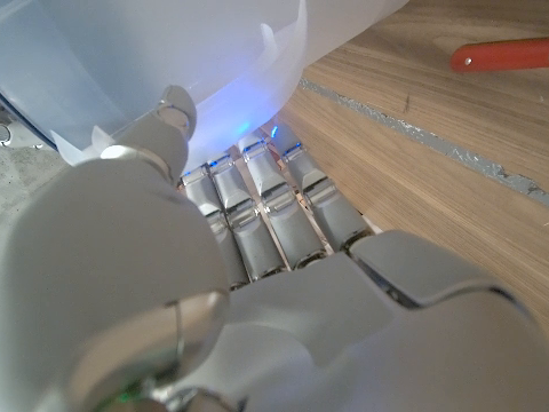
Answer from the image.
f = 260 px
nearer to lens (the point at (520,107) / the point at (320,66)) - the point at (520,107)
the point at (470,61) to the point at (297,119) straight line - 15.4 inches
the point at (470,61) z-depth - 8.4 inches
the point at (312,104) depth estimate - 19.2 inches
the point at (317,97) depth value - 18.2 inches
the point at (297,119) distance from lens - 23.0 inches
